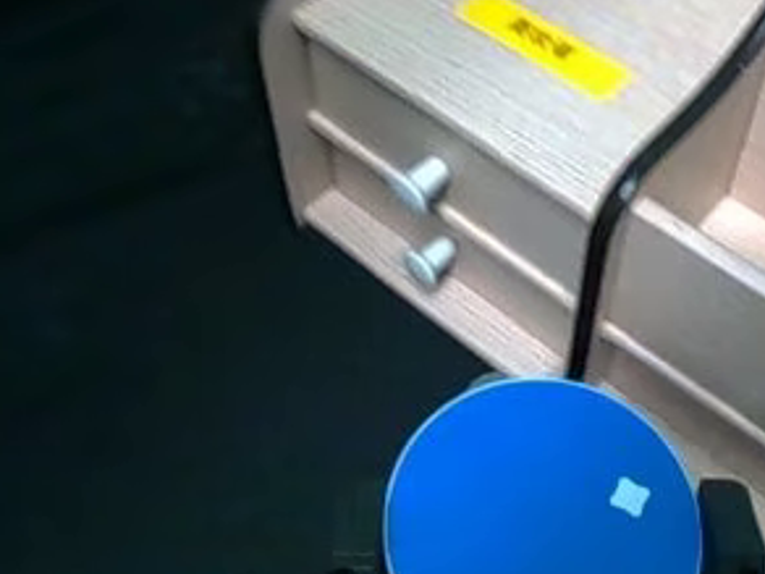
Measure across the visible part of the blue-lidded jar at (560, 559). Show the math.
True size ≈ 4.6 cm
Edge pixels: (382, 549), (701, 568)
Apparent size = sqrt((701 - 382)^2 + (568 - 549)^2) = 320 px
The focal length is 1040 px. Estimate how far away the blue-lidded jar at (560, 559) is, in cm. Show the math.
Depth = focal length * true size / apparent size = 1040 * 4.6 / 320 = 14.9 cm
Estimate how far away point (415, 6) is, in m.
0.278
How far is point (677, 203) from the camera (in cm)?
25.2
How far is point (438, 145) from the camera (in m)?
0.265
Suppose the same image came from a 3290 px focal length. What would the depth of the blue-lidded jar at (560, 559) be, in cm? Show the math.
Depth = focal length * true size / apparent size = 3290 * 4.6 / 320 = 47.3 cm
